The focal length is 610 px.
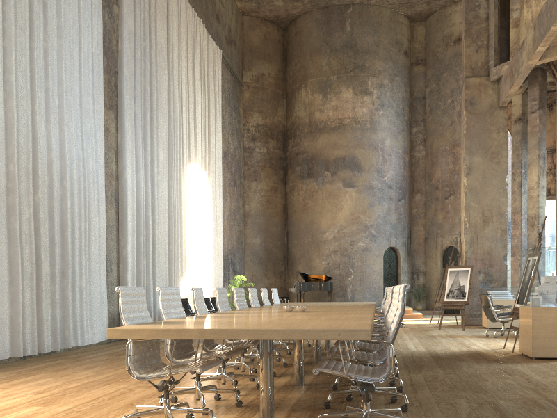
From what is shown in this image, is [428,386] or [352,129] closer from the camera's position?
[428,386]

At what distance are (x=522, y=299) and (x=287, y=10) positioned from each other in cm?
2693

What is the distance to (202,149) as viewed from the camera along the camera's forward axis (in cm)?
1803

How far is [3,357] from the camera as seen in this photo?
316 inches

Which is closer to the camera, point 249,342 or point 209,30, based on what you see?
point 249,342

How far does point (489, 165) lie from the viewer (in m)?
16.3

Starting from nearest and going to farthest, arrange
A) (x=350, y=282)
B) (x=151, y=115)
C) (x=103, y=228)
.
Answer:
(x=103, y=228)
(x=151, y=115)
(x=350, y=282)

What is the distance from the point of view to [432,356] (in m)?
8.68

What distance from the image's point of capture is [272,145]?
25.1 metres

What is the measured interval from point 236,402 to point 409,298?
783 inches

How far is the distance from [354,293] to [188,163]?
30.3ft

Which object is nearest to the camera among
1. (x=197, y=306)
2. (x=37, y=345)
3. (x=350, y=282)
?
(x=197, y=306)

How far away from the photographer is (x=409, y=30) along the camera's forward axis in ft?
83.6

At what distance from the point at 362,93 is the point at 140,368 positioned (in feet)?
68.2

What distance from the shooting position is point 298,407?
4.91 meters

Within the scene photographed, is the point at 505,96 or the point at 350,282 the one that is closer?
the point at 505,96

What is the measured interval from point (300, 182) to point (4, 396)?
19235mm

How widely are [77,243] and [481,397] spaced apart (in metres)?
7.33

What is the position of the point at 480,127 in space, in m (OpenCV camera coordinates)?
(5.26, -2.08, 16.43)

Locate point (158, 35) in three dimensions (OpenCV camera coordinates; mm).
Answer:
(-2759, -3926, 14943)

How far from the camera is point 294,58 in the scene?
2525 centimetres

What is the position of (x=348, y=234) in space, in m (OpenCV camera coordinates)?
(2.64, 0.94, 23.08)

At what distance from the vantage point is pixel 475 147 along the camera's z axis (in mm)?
16385
